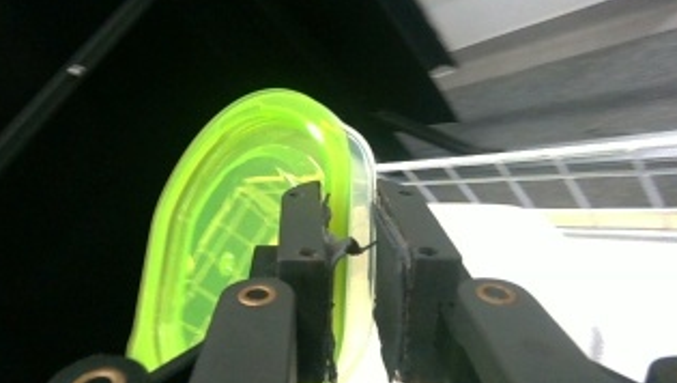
Depth reading at point (x=632, y=328)?
Roughly 18.0 cm from the viewpoint.
Between point (x=87, y=237) and point (x=355, y=3), which is further from where the shot was taken?
Point (x=355, y=3) is further away.
In this picture, how far from the camera is point (x=254, y=336)?
Close to 6.2 cm.
Depth estimate for point (x=84, y=3), please.
It's about 98.7 cm away.
Point (x=263, y=349) vs point (x=635, y=108), which is nearer the lens?
That's point (x=263, y=349).
